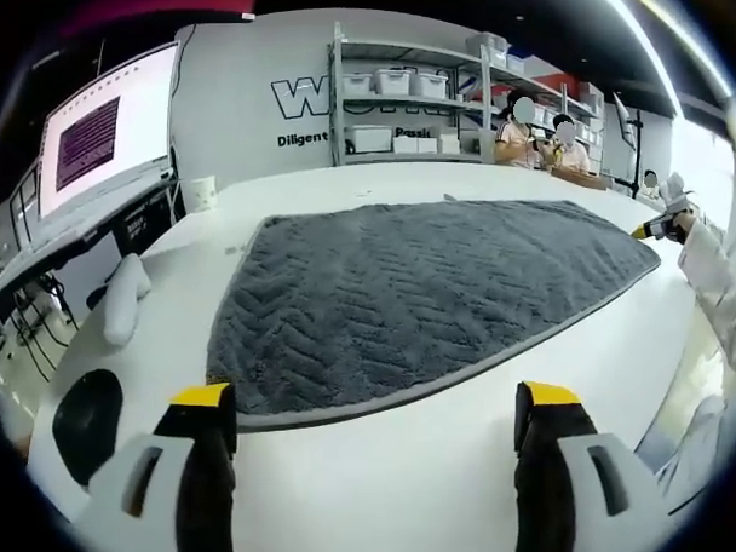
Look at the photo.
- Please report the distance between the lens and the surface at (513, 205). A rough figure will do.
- 45 centimetres
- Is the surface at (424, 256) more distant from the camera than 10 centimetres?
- yes
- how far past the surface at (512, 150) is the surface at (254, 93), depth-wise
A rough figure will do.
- 61 centimetres
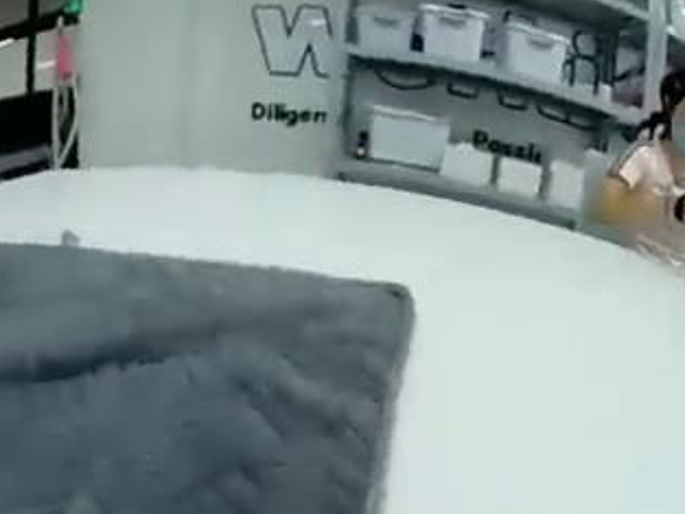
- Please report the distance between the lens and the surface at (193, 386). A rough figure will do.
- 22 centimetres
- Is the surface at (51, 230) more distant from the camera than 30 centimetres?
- yes
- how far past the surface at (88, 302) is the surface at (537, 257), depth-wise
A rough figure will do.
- 36 centimetres
